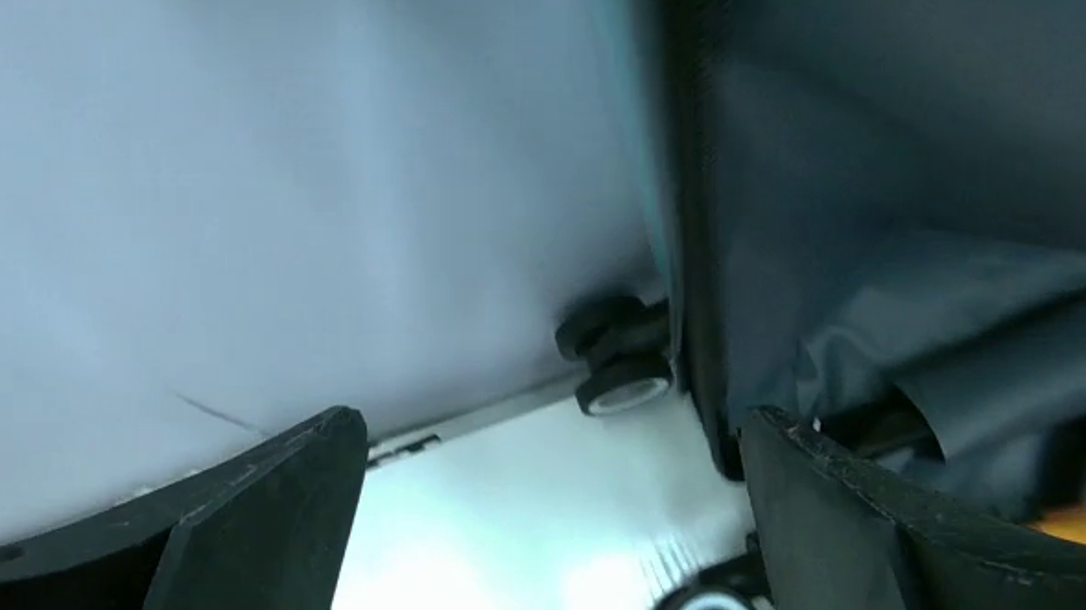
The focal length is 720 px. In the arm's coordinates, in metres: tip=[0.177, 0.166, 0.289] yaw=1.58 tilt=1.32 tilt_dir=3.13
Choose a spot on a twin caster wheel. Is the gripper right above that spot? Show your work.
Twin caster wheel: pixel (620, 334)
Where the gripper would land: (537, 582)
Gap right in the image ≈ 0.040 m
Gap up in the image ≈ 0.116 m
Image right, in the arm's axes = (cos(yaw), sin(yaw)) = (cos(1.58), sin(1.58)) = (-0.009, 1.000)
Image up, in the arm's axes = (-sin(yaw), cos(yaw)) = (-1.000, -0.009)
Move = gap right × image right + gap up × image up = 0.040 × (-0.009, 1.000) + 0.116 × (-1.000, -0.009) = (-0.116, 0.039) m
Goal = tip + move = (0.177, 0.166) + (-0.116, 0.039) = (0.061, 0.205) m
Distance to move = √((-0.116)² + 0.039²) = 0.122 m
Lined up (within 0.02 m)? 0.122 ≥ 0.02, so no
